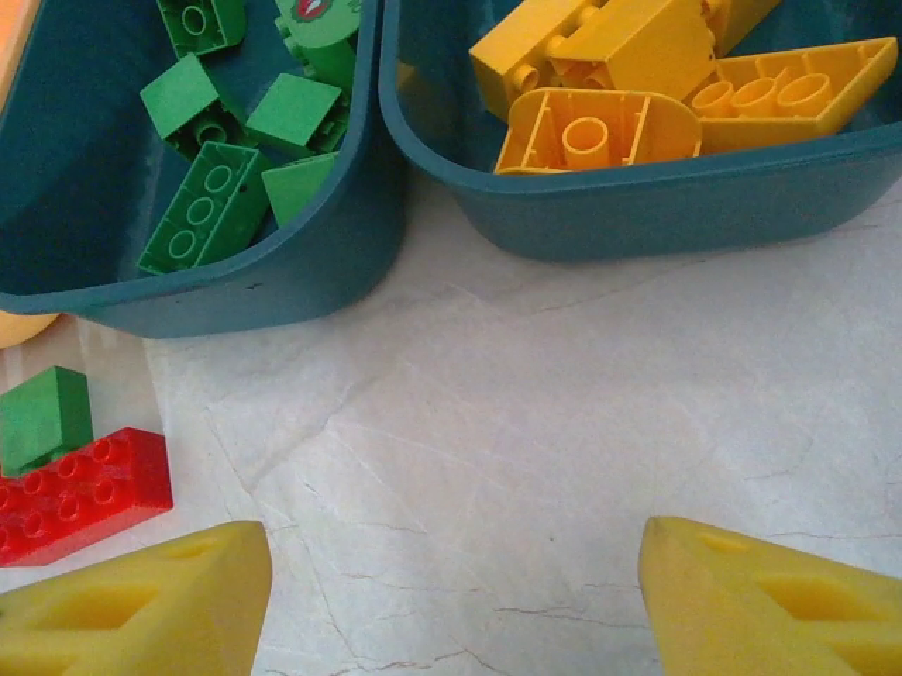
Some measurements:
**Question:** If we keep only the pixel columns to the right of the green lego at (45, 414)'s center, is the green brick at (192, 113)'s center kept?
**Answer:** yes

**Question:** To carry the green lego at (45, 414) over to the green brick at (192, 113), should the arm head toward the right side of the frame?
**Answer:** yes

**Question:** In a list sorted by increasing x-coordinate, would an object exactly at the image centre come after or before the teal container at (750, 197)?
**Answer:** before

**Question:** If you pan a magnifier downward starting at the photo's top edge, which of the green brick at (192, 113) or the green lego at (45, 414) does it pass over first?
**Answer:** the green brick

